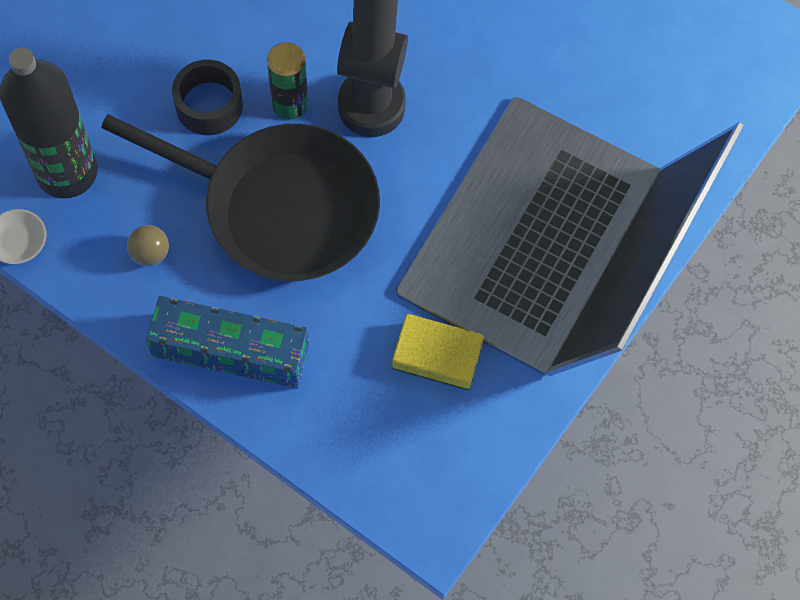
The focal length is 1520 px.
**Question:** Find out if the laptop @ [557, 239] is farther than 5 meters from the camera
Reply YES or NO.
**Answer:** NO

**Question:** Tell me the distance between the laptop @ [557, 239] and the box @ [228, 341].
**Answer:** Approx. 0.48 meters

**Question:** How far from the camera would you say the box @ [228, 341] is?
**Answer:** Approx. 1.99 meters

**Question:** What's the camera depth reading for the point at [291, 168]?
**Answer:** Approx. 2.16 meters

